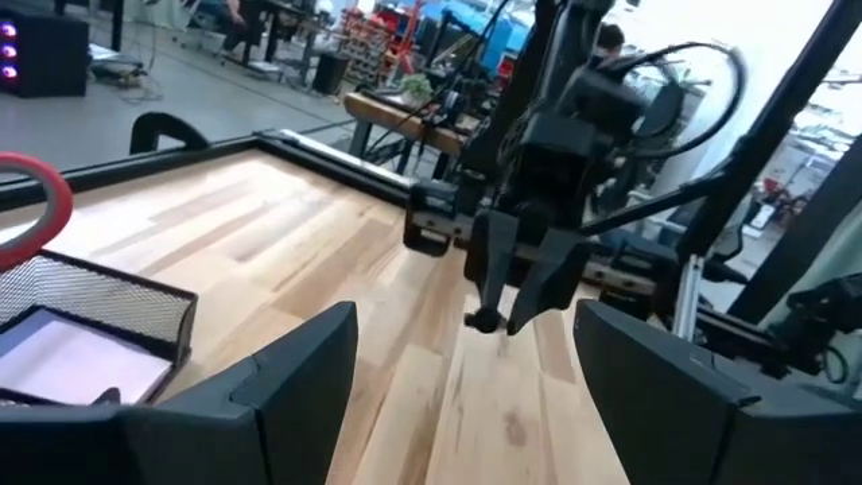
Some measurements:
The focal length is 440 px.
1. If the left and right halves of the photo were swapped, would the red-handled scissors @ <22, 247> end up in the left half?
No
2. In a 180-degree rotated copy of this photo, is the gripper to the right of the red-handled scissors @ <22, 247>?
No
